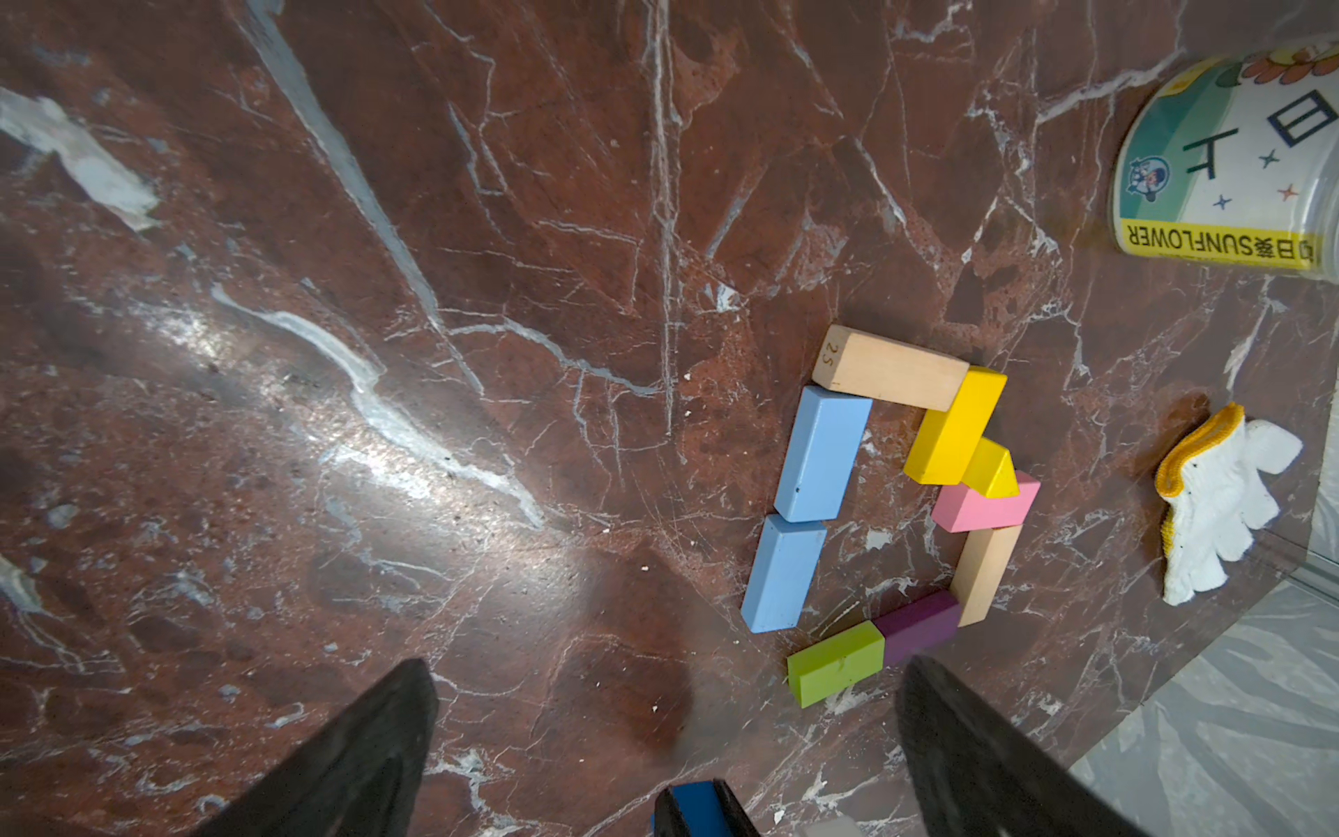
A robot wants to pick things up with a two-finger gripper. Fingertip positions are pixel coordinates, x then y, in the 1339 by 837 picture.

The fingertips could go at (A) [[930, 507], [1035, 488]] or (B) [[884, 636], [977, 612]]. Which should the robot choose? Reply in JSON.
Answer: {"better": "A", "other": "finger_hits_object"}

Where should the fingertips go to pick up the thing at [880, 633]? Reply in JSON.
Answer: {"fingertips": [[925, 488], [975, 351]]}

